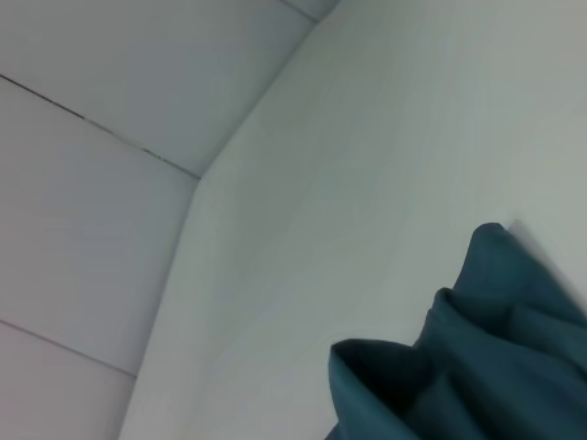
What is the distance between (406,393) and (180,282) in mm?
762

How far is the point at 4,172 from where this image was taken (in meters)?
1.15

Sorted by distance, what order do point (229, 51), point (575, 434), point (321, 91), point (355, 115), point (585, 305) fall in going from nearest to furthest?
point (575, 434) → point (585, 305) → point (355, 115) → point (321, 91) → point (229, 51)

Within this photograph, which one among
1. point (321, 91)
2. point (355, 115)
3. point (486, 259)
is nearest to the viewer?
point (486, 259)

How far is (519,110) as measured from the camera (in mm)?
492

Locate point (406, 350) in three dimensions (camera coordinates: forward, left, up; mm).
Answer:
(396, -56, -65)

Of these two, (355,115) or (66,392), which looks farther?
(66,392)

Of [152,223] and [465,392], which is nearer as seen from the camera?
[465,392]

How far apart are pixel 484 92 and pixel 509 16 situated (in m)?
0.07

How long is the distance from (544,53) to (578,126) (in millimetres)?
89

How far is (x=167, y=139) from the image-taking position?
1.28m

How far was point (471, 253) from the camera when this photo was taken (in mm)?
465

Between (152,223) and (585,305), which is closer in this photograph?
(585,305)

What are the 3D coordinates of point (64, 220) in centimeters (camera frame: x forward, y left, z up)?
(116.7, 33.3, -0.1)

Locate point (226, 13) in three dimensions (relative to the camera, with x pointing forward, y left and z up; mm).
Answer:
(1087, 93, 284)

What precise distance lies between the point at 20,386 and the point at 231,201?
1.167 feet

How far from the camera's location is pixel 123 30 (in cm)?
111.9

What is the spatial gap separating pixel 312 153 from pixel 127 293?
44.6cm

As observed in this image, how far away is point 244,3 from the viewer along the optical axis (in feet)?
3.52

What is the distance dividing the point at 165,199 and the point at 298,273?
2.022 feet

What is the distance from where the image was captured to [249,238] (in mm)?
913

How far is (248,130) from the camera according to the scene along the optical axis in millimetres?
1184

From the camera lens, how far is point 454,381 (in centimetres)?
37.1
